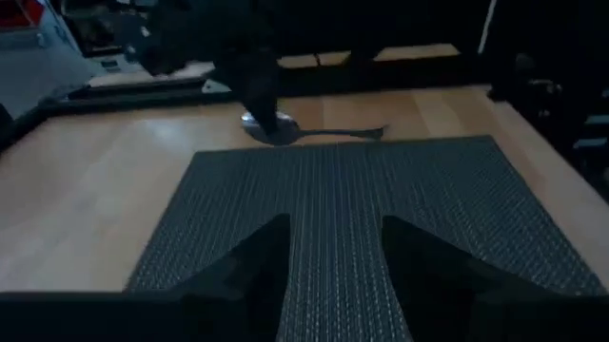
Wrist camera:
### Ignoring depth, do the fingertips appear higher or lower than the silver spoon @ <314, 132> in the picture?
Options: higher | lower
lower

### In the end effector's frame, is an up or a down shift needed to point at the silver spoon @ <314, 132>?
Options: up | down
down

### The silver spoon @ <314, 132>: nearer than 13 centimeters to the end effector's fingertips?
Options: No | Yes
No

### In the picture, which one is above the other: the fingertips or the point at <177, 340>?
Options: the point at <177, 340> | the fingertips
the fingertips

